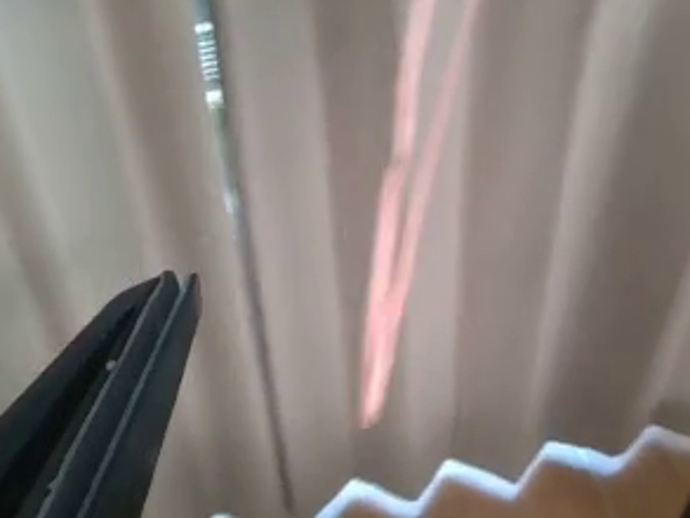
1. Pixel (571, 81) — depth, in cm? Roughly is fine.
Its depth is about 87 centimeters.
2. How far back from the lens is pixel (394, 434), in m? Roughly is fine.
1.23 meters.
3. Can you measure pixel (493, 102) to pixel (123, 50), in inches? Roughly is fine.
About 16 inches.
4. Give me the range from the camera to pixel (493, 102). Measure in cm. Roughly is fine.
Close to 91 centimeters.
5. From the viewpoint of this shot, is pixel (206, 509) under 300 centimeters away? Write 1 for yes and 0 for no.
1
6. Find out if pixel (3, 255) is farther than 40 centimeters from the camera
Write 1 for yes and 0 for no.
1
